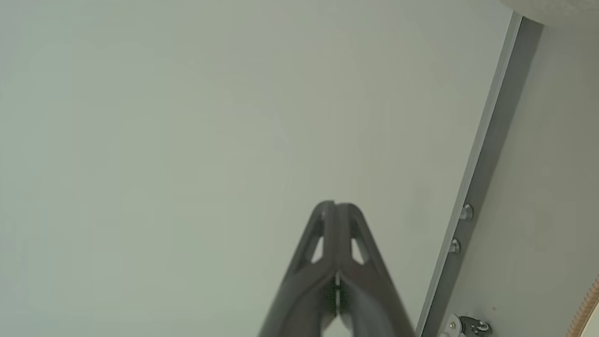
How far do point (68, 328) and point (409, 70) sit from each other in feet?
2.90

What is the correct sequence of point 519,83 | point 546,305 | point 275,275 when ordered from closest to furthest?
point 546,305
point 519,83
point 275,275

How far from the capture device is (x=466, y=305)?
87.0 cm

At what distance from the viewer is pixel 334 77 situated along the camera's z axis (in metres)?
0.65

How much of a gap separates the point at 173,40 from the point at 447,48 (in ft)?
1.44

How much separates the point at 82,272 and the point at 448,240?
763mm

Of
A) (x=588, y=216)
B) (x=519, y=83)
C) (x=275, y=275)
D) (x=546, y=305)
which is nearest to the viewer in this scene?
(x=588, y=216)

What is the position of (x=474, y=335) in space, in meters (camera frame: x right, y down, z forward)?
(0.354, 0.337, 0.747)

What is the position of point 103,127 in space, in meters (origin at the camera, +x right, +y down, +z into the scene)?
(-0.320, -0.066, 0.653)

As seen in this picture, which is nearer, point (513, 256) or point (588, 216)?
point (588, 216)

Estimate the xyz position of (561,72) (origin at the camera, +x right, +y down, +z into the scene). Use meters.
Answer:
(0.432, -0.158, 0.611)

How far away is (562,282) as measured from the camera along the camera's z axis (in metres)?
0.59

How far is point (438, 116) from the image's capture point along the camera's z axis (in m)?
0.69

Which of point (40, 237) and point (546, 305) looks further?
point (40, 237)

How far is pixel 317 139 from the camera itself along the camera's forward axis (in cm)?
69.4

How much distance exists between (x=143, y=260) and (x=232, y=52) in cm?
45.0

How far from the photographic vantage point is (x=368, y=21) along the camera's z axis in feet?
2.00

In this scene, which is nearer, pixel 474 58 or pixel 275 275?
pixel 474 58

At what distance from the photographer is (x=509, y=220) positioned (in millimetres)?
727

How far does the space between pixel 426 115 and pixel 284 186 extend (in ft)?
0.96

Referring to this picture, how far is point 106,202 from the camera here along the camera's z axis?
2.347 feet

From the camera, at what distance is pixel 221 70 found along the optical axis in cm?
62.9

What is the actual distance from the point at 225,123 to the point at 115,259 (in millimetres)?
364
